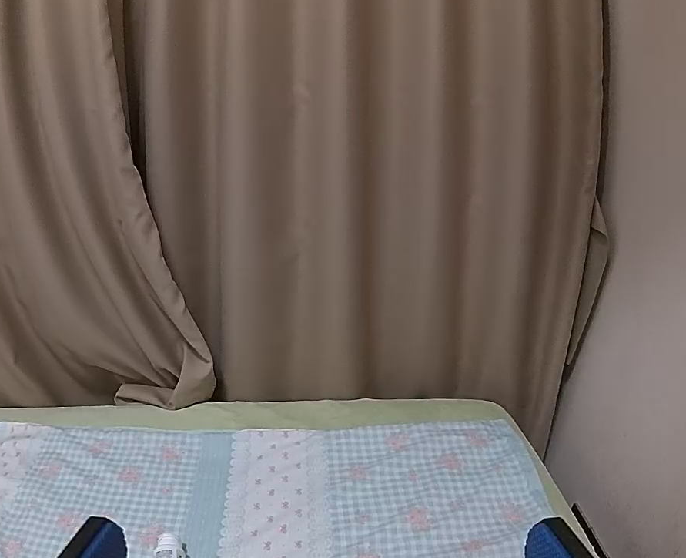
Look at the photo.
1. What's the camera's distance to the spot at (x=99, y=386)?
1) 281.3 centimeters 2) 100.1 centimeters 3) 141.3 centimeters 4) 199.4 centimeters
2
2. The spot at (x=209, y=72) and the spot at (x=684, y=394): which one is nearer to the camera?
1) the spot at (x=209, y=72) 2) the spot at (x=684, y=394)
2
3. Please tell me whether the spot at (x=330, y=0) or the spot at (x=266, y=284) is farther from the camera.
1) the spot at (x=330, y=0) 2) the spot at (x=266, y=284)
2
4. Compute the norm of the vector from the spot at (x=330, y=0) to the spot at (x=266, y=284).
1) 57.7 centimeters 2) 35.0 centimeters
1
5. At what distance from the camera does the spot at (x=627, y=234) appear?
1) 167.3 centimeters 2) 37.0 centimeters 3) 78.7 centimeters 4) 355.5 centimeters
3
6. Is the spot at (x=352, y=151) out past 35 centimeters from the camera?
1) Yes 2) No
1
